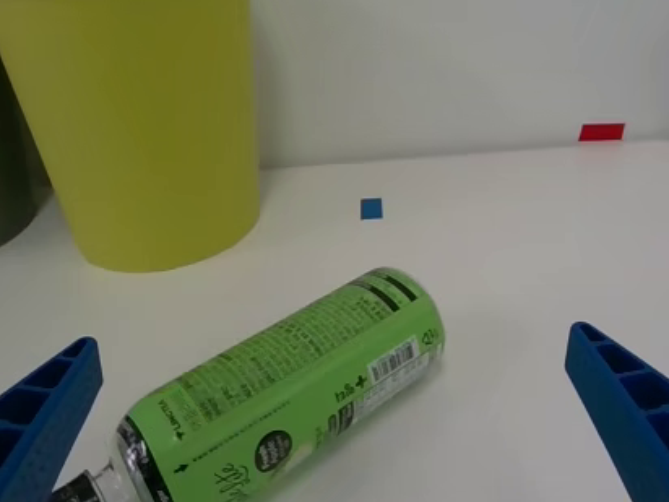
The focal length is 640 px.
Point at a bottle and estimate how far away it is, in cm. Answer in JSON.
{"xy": [275, 410], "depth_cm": 28.8}
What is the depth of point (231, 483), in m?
0.275
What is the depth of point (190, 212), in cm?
49.2
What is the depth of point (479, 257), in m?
0.484
